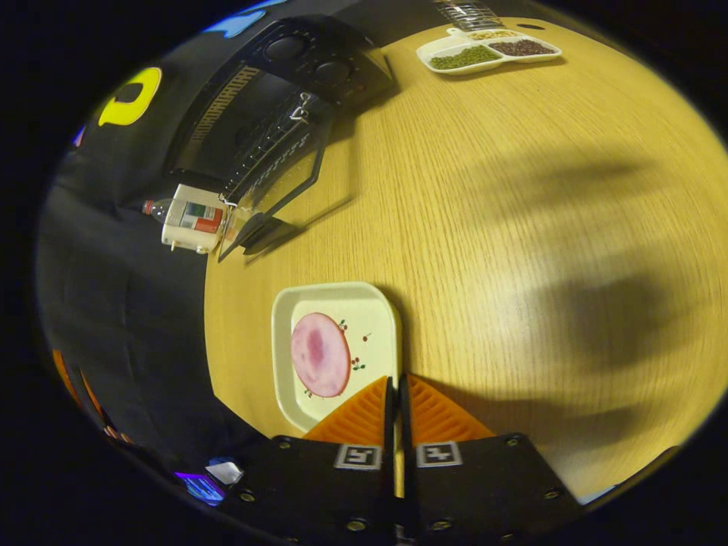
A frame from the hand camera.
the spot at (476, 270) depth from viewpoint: 0.124 meters
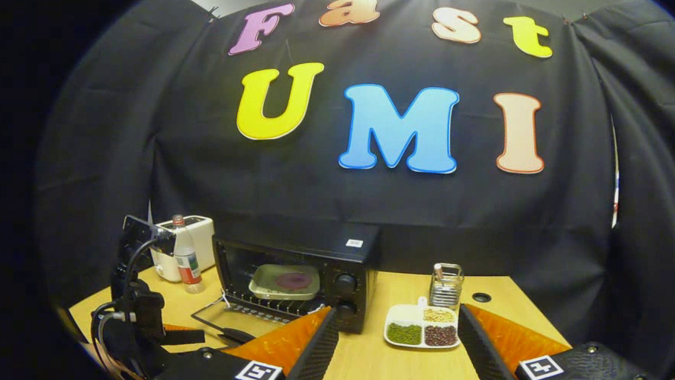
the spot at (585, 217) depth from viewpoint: 0.474 meters
